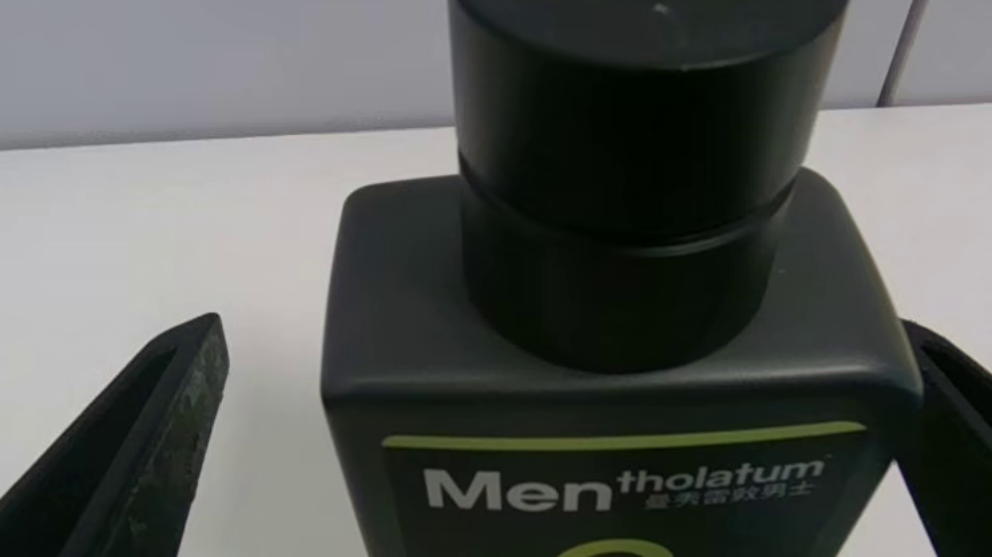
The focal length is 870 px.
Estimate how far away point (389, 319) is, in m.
0.09
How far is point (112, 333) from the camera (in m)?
0.23
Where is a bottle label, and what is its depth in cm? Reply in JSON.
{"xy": [610, 546], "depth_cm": 10.5}
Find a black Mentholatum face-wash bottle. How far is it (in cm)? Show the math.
Pixel: (622, 386)
Endpoints: (330, 294), (885, 294)
Span in the image = 885 − 330 = 555 px
Physical span ≈ 5.9 cm
Depth = focal length × physical span / span in the image = 870 × 5.9 / 555 = 9.2 cm
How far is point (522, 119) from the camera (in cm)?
6.7
